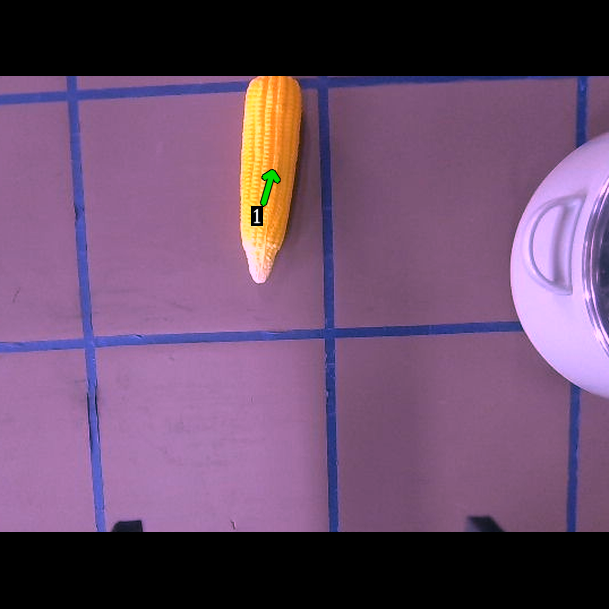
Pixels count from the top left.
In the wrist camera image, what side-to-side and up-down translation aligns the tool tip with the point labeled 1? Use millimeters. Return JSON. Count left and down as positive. {"left_mm": 1, "down_mm": -174}
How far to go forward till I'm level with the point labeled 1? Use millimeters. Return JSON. {"result_mm": 320}
